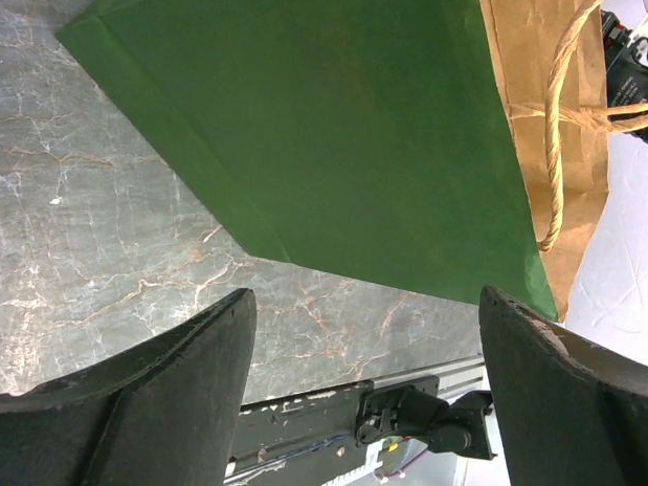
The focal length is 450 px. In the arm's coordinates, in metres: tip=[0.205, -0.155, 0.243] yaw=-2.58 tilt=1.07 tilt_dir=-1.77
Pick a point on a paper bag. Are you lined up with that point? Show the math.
Paper bag: at (529, 14)
Spot straight below the gripper: (80, 228)
Gap right in the image ≈ 0.150 m
Gap up in the image ≈ 0.120 m
Image right, in the arm's axes = (cos(yaw), sin(yaw)) = (cos(-2.58), sin(-2.58)) = (-0.846, -0.533)
Image up, in the arm's axes = (-sin(yaw), cos(yaw)) = (0.533, -0.846)
Move = gap right × image right + gap up × image up = 0.150 × (-0.846, -0.533) + 0.120 × (0.533, -0.846) = (-0.063, -0.181) m
Goal = tip + move = (0.205, -0.155) + (-0.063, -0.181) = (0.142, -0.336) m
Distance to move = √((-0.063)² + (-0.181)²) = 0.192 m
Lined up (within 0.02 m)? 0.192 ≥ 0.02, so no
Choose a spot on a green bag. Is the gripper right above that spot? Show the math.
Green bag: at (310, 97)
Spot straight below the gripper: (80, 228)
Gap right in the image ≈ 0.026 m
Gap up in the image ≈ 0.068 m
Image right, in the arm's axes = (cos(yaw), sin(yaw)) = (cos(-2.58), sin(-2.58)) = (-0.846, -0.533)
Image up, in the arm's axes = (-sin(yaw), cos(yaw)) = (0.533, -0.846)
Move = gap right × image right + gap up × image up = 0.026 × (-0.846, -0.533) + 0.068 × (0.533, -0.846) = (0.014, -0.071) m
Goal = tip + move = (0.205, -0.155) + (0.014, -0.071) = (0.219, -0.226) m
Distance to move = √(0.014² + (-0.071)²) = 0.072 m
Lined up (within 0.02 m)? 0.072 ≥ 0.02, so no
